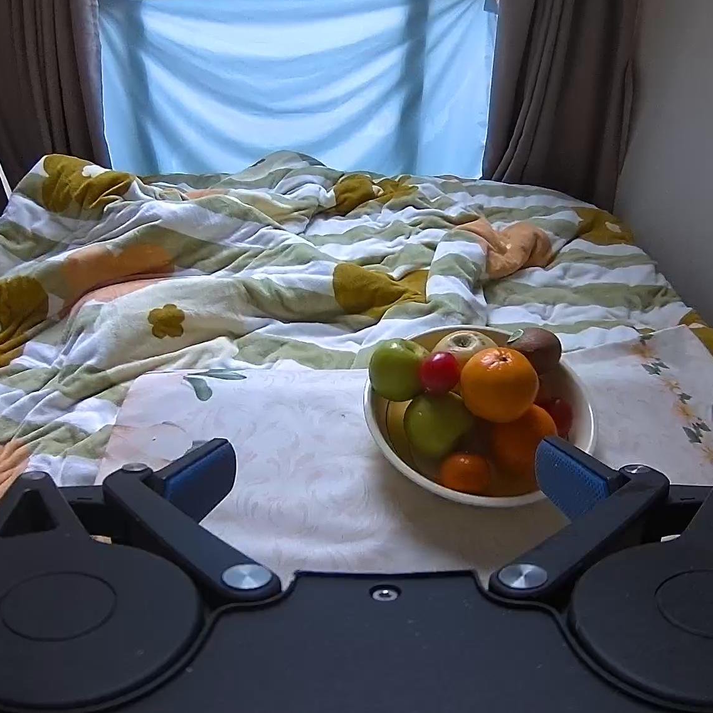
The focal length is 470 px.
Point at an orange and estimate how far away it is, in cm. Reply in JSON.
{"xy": [497, 377], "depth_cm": 30.9}
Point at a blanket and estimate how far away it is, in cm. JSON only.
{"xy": [103, 278], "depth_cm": 76.0}
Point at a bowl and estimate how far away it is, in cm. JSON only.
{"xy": [375, 408], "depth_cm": 35.8}
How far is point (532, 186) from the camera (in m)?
1.31
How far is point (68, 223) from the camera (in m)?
0.83
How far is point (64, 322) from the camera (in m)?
0.73
